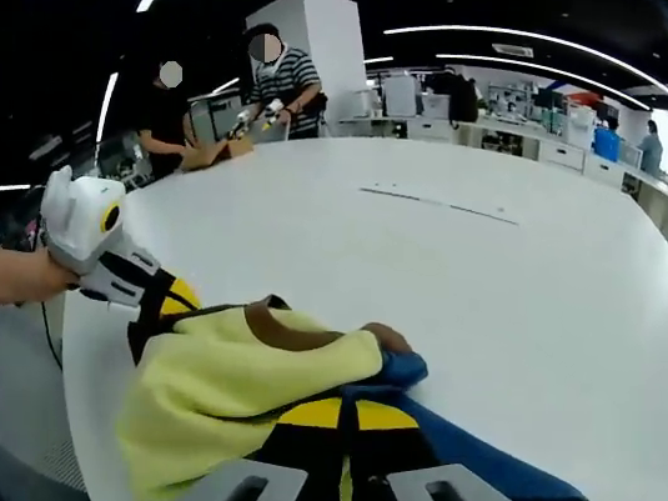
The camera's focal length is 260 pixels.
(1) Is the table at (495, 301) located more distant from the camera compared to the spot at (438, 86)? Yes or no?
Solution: no
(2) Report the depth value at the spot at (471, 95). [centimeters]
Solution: about 174.2 centimeters
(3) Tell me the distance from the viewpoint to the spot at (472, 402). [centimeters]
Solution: about 13.6 centimeters
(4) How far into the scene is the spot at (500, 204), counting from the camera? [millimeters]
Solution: about 387 millimeters
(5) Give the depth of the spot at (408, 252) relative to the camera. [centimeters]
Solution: about 29.6 centimeters
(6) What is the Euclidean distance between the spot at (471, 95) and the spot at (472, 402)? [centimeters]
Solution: about 239.7 centimeters
